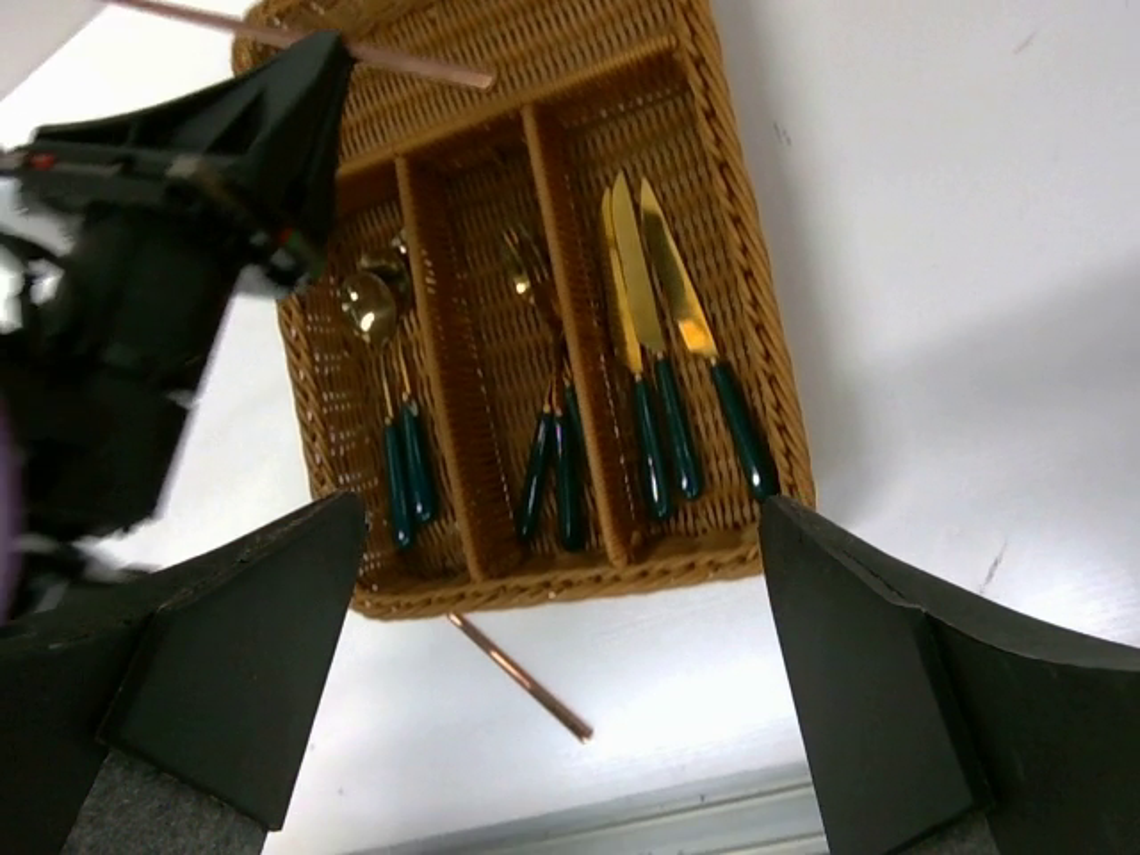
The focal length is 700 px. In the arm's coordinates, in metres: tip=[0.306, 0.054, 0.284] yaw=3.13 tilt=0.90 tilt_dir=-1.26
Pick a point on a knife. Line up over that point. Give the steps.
Knife: at (754, 453)
Going straight down, the gripper lands at: (750, 445)
Offset right in the image ≈ 0.002 m
Offset up in the image ≈ -0.004 m
Image right, in the arm's axes = (cos(yaw), sin(yaw)) = (cos(3.13), sin(3.13)) = (-1.000, 0.012)
Image up, in the arm's axes = (-sin(yaw), cos(yaw)) = (-0.012, -1.000)
Move = offset right × image right + offset up × image up = 0.002 × (-1.000, 0.012) + (-0.004) × (-0.012, -1.000) = (-0.002, 0.004) m
Goal = tip + move = (0.306, 0.054) + (-0.002, 0.004) = (0.304, 0.058) m
Length of the move = √((-0.002)² + 0.004²) = 0.004 m
Lined up before moving (within 0.02 m)? 0.004 < 0.02, so yes
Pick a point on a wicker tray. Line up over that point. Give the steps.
Wicker tray: at (611, 84)
Going straight down, the gripper lands at: (750, 445)
Offset right in the image ≈ -0.070 m
Offset up in the image ≈ 0.194 m
Image right, in the arm's axes = (cos(yaw), sin(yaw)) = (cos(3.13), sin(3.13)) = (-1.000, 0.012)
Image up, in the arm's axes = (-sin(yaw), cos(yaw)) = (-0.012, -1.000)
Move = offset right × image right + offset up × image up = -0.070 × (-1.000, 0.012) + 0.194 × (-0.012, -1.000) = (0.068, -0.195) m
Goal = tip + move = (0.306, 0.054) + (0.068, -0.195) = (0.374, -0.141) m
Length of the move = √(0.068² + (-0.195)²) = 0.207 m
Lined up before moving (within 0.02 m)? 0.207 ≥ 0.02, so no
